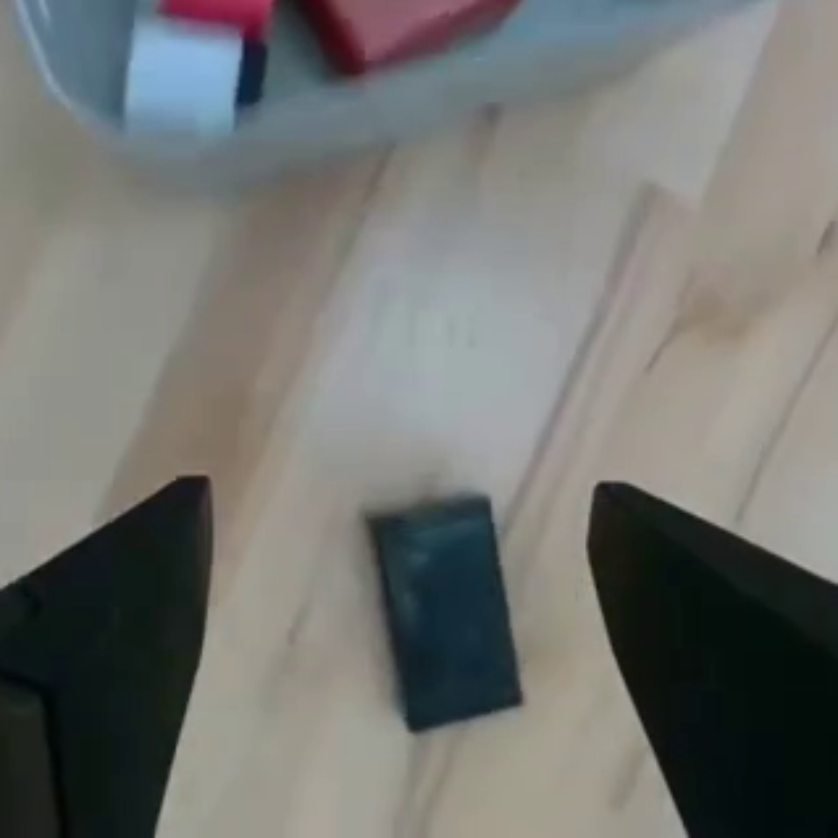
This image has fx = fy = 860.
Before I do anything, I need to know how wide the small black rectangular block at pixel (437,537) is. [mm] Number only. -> 35
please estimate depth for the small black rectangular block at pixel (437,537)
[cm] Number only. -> 24
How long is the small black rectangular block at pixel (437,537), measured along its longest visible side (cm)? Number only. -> 6
